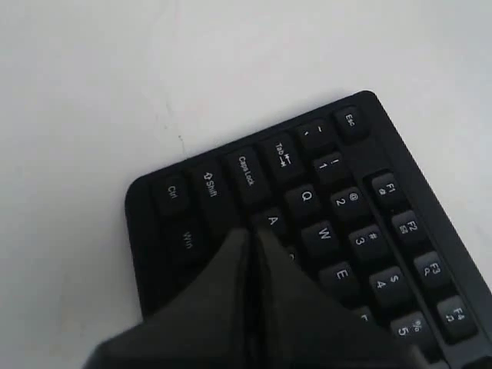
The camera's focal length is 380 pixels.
Operator: the 3d offset from hand to the keyboard at (330, 177) in hand frame
Robot: 0.039 m right, 0.008 m up and 0.064 m forward
